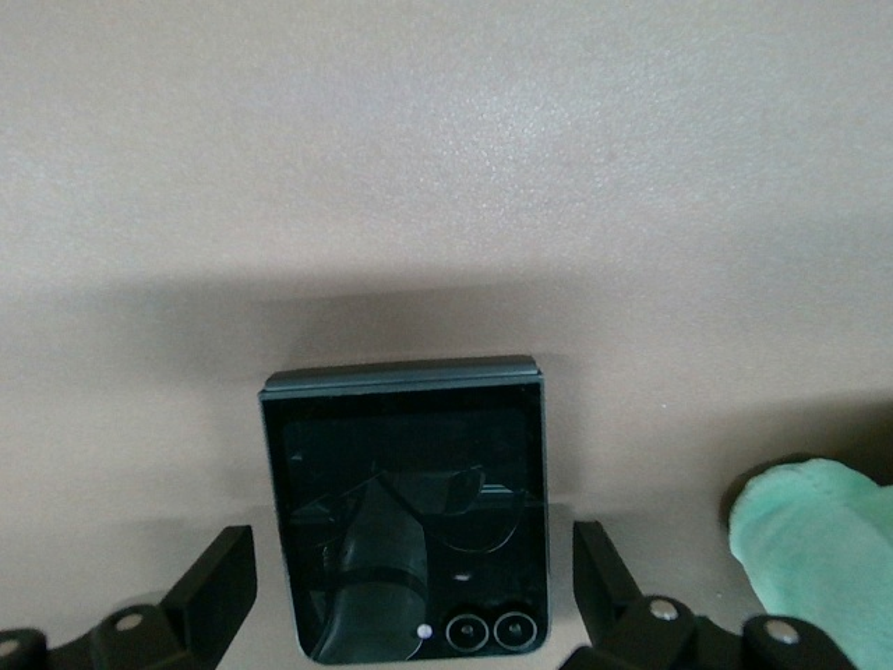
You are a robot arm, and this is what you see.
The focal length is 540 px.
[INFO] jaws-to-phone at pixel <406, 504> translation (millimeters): 1 left, 19 up, 22 back
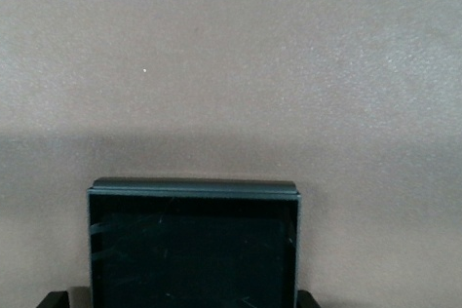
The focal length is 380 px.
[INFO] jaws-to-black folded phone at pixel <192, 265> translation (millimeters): 6 right, 27 up, 32 back
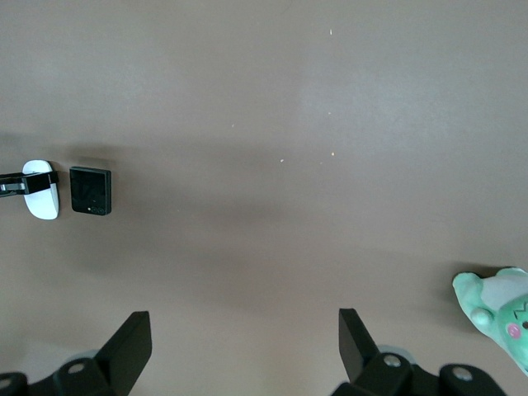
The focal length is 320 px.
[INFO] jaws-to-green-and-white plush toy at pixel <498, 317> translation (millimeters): 307 right, 116 down, 220 forward
